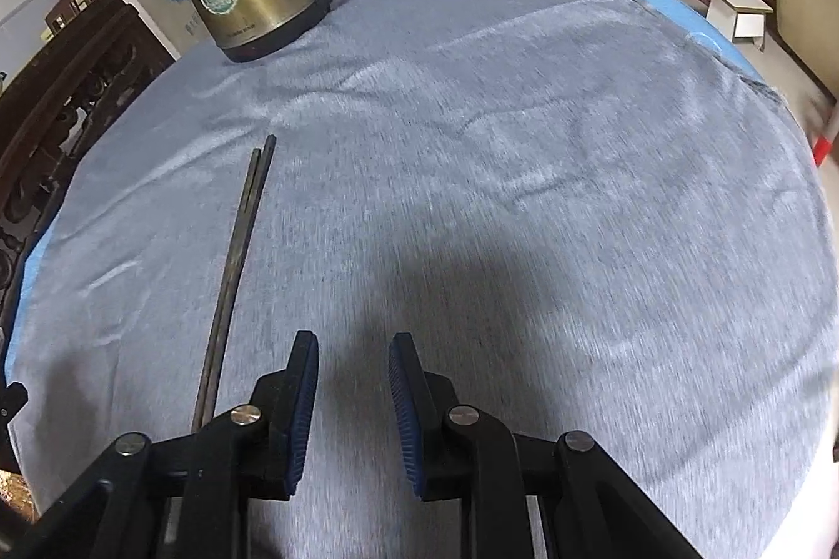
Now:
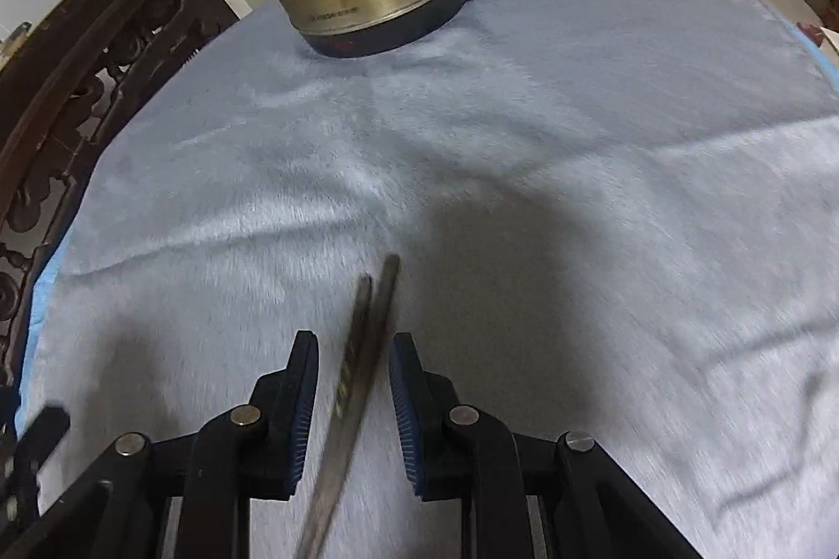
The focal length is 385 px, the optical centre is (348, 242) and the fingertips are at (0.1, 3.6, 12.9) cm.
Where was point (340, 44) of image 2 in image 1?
[247, 51]
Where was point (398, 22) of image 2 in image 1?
[280, 30]
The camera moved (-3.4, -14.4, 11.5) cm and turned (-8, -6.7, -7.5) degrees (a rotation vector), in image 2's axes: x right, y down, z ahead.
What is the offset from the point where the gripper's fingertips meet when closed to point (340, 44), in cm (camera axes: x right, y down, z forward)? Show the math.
Match in image 1: (247, 51)
Lens distortion: too large to triangulate
Estimated depth ≈ 27.0 cm
Right of the camera ≈ -0.6 cm
Down from the camera ≈ -15.3 cm
Offset = (right, down, depth) - fingertips = (-0.6, -15.3, 27.0) - (0.1, 3.6, 12.9) = (-0.7, -18.9, 14.1) cm
Between the fingers? no
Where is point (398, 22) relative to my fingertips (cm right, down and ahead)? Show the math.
Match in image 1: (280, 30)
Lens distortion: too large to triangulate
Estimated depth ≈ 24.2 cm
Right of the camera ≈ 3.5 cm
Down from the camera ≈ -15.8 cm
Offset = (right, down, depth) - fingertips = (3.5, -15.8, 24.2) - (0.1, 3.6, 12.9) = (3.4, -19.4, 11.3) cm
Between the fingers? no
